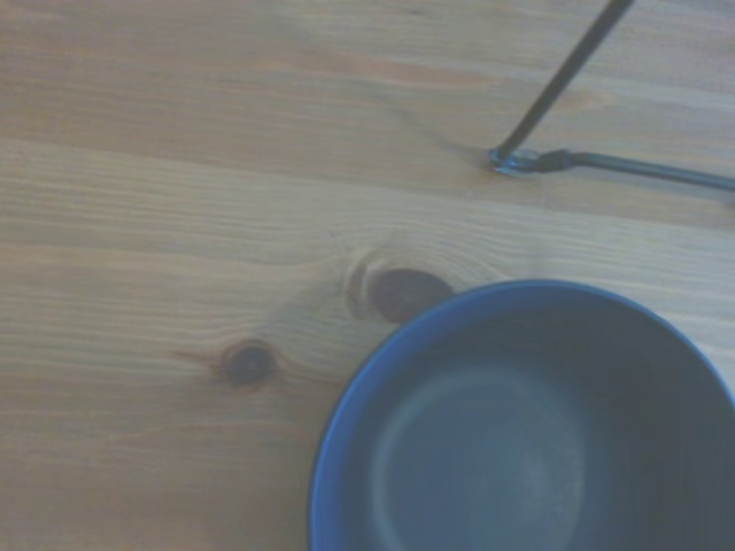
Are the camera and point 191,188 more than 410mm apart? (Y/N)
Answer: N
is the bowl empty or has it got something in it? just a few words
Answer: it looks empty
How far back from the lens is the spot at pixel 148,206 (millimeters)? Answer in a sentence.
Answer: In camera coordinates, the spot at pixel 148,206 has a depth of 232mm.
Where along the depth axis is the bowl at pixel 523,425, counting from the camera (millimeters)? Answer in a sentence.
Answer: The camera is separated from the bowl at pixel 523,425 by 232mm.
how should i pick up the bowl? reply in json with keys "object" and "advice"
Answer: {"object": "bowl", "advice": "grip it gently by the rim and lift it straight up, keeping it level"}
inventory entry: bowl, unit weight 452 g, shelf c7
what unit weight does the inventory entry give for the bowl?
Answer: the entry lists the bowl's unit weight as 452 g.
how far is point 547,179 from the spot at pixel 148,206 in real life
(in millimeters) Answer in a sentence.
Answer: From the spot at pixel 148,206 to point 547,179 it is 137mm.
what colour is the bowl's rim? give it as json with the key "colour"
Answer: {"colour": "blue"}
